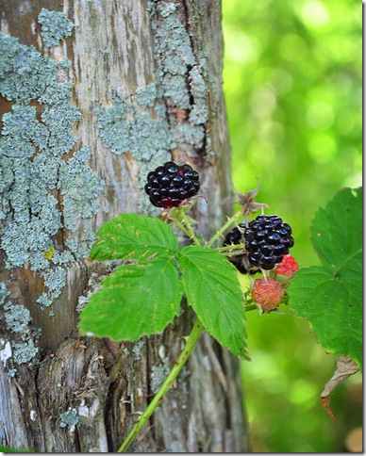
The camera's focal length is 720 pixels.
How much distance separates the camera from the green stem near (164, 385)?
21.6 centimetres
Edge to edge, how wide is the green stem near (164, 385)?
0.3 centimetres
